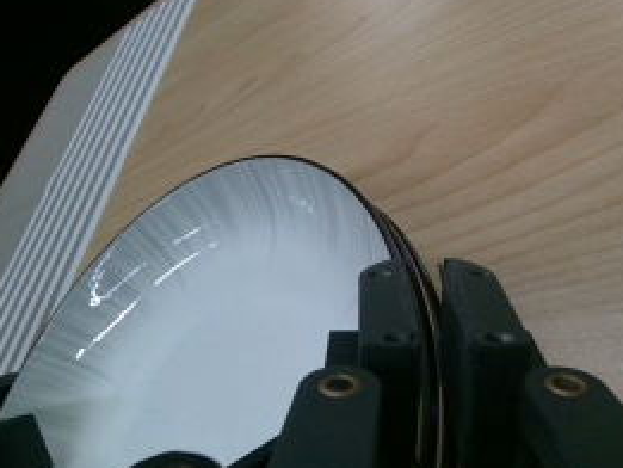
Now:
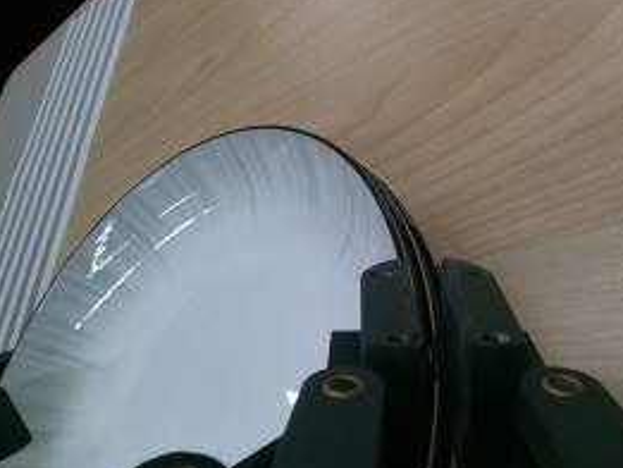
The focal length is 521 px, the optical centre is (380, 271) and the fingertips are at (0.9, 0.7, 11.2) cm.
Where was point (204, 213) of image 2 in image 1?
[225, 237]
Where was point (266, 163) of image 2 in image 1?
[287, 194]
